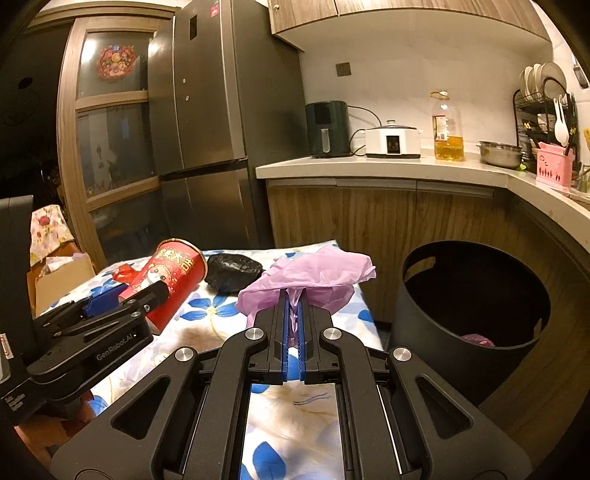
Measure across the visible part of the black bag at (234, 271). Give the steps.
True size ≈ 6.3 cm
Edges: (232, 293), (236, 254)
Size in pixels = sqrt((236 - 232)^2 + (293 - 254)^2) = 39 px
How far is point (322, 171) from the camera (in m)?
0.78
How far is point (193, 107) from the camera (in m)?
0.81
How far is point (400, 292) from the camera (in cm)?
22.1
